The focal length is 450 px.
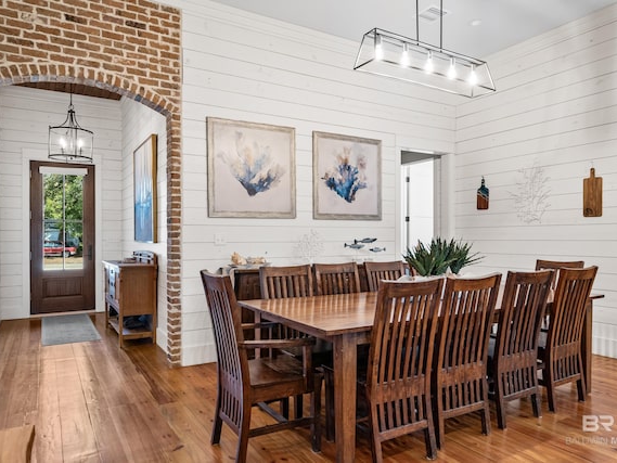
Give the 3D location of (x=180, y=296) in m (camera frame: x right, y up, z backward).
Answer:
(-1.22, -0.62, -4.33)

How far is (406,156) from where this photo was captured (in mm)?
7310

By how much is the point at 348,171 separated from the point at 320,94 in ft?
3.07

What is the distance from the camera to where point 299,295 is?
353 centimetres

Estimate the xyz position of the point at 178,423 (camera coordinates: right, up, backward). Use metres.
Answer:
(-0.85, -1.26, -2.97)

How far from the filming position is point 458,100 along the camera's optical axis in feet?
20.6

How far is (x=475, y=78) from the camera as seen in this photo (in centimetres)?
366

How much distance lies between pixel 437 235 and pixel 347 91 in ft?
8.26

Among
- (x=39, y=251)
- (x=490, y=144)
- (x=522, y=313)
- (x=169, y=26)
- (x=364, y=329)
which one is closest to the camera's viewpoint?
(x=364, y=329)

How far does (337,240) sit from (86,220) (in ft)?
14.3

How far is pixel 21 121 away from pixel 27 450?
21.6 ft

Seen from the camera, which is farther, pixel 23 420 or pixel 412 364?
pixel 23 420

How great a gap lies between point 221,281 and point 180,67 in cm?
278

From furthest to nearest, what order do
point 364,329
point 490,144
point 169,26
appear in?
point 490,144 > point 169,26 > point 364,329

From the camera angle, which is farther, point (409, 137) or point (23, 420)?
point (409, 137)

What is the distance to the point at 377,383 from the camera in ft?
7.83

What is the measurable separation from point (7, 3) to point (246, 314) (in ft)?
10.5

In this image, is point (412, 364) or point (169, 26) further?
point (169, 26)

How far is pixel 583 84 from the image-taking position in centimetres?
479

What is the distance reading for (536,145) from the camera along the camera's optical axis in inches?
208

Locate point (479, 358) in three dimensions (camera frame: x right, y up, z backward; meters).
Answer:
(1.06, -0.79, -2.82)

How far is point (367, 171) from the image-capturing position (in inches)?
217

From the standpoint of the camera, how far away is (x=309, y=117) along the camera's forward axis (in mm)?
5086
